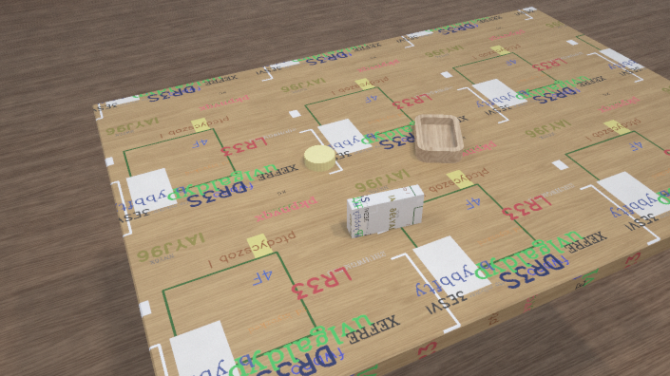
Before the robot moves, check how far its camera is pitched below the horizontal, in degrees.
40 deg.
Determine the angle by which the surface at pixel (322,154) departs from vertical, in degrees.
90 deg.
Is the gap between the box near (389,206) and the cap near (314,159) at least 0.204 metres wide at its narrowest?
Nope.
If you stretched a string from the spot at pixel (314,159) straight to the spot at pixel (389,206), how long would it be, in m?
0.160 metres.
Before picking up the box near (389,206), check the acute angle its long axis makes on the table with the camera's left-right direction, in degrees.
16 deg.
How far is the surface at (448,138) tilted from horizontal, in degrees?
1 deg.
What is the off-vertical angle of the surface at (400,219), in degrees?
0 deg.
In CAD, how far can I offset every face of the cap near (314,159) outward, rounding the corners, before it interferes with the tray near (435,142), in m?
0.117 metres.
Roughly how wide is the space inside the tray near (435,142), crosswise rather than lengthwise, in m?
0.049 metres.
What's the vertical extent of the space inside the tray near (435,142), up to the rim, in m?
0.013 metres.
